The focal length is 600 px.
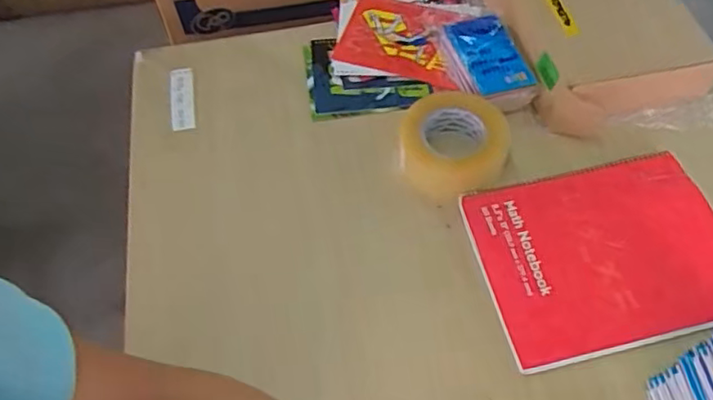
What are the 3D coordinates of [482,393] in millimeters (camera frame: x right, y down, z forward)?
(130, 202, 620)

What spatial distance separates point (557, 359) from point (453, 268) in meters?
0.156

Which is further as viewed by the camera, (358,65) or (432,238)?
(358,65)

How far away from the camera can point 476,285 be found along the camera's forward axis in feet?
2.281

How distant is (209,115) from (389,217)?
29.8cm

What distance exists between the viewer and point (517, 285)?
2.187 ft

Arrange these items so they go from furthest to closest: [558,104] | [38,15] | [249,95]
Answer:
[38,15], [249,95], [558,104]

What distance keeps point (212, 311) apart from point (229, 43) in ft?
1.417

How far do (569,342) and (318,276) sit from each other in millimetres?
318

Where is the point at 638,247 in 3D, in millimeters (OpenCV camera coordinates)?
(323, 55, 684)

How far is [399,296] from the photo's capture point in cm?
73.7

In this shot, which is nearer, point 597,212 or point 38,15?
point 597,212

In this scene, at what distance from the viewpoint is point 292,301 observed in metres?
0.781

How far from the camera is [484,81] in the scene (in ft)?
2.592

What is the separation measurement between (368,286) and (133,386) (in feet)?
1.318

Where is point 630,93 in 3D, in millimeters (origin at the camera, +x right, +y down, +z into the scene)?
(350, -136, 762)

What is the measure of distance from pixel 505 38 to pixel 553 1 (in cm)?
8.6

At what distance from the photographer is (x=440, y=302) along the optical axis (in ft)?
2.342

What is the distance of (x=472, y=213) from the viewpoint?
718 mm

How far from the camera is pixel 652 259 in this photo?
67.4 cm

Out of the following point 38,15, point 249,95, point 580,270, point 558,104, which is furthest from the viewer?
point 38,15

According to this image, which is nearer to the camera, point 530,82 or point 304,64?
point 530,82

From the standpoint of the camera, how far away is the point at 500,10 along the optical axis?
90.6 cm
